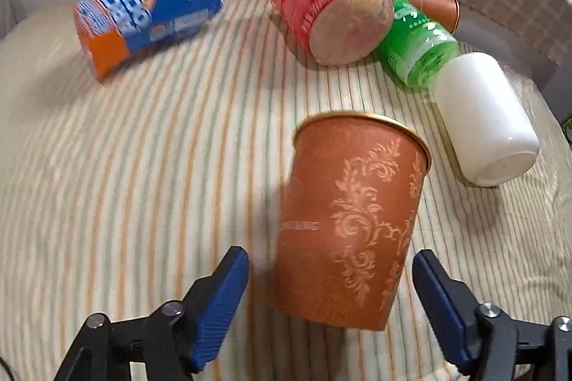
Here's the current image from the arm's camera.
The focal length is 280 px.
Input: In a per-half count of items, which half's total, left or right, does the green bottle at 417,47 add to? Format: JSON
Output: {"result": "right"}
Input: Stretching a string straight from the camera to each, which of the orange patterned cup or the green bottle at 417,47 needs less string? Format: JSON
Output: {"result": "the orange patterned cup"}
